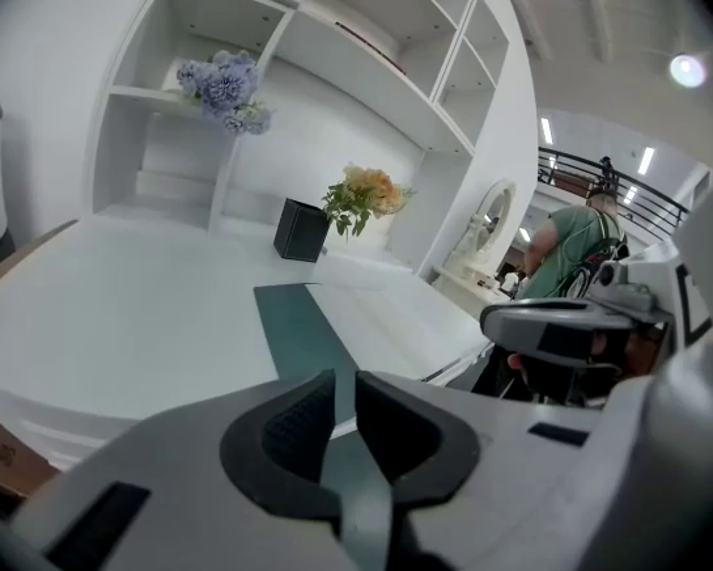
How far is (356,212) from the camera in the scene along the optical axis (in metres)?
0.362

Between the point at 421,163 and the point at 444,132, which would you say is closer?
the point at 444,132

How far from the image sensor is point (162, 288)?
185 mm

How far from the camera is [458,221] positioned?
1183 millimetres

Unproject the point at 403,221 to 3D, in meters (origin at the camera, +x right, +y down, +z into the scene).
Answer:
(0.212, -0.283, 0.847)

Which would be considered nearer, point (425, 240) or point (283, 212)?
point (283, 212)

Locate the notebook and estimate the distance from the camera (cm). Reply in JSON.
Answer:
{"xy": [361, 318], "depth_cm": 31.8}

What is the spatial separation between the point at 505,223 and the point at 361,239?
1.500 m

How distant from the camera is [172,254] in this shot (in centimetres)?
24.2

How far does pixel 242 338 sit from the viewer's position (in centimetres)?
19.1

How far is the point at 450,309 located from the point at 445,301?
5.0 centimetres

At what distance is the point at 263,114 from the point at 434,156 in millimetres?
734

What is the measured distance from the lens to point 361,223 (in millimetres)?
382

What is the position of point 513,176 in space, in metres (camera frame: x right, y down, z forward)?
(1.318, -0.887, 1.270)

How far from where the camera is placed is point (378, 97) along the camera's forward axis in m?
0.454

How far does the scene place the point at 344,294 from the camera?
0.365 metres

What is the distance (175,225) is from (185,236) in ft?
0.186

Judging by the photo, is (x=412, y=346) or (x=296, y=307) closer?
(x=296, y=307)
